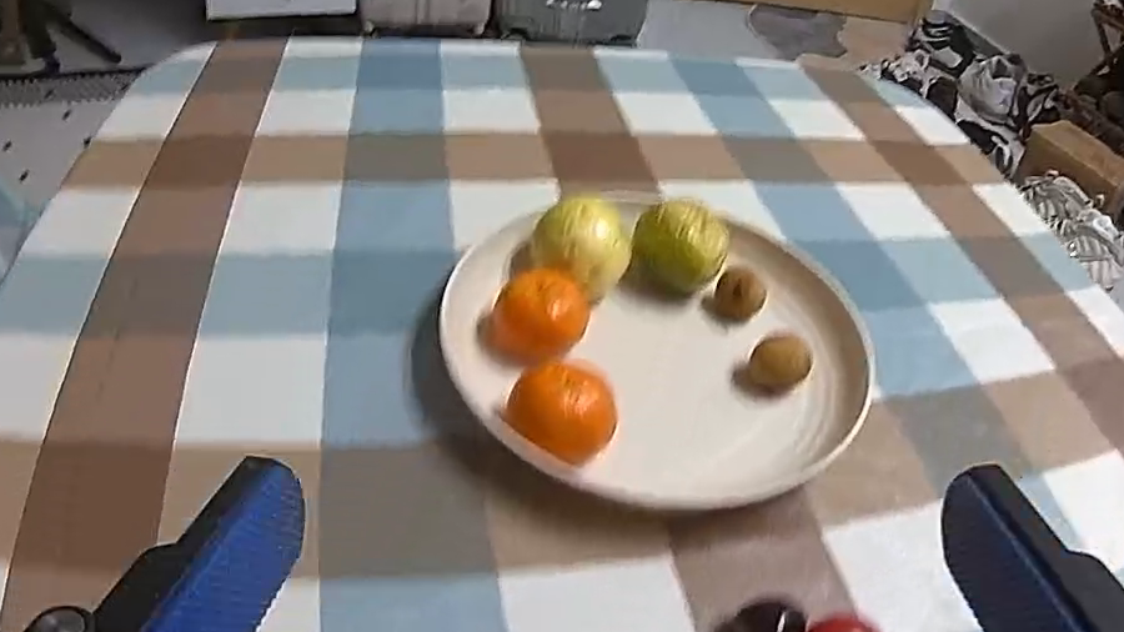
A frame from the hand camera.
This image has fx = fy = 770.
estimated width of the orange at (561, 404): 0.05 m
the orange at (561, 404) range from camera: 0.33 m
Distance (the orange at (561, 404), the cream plate at (700, 442)): 0.08 m
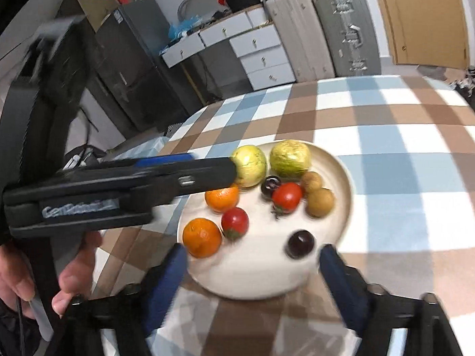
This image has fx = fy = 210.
estimated width of the red tomato at (235, 221): 0.03 m
the cream plate range from camera: 0.20 m
Distance (the cream plate at (252, 268), the red tomato at (235, 221)): 0.05 m
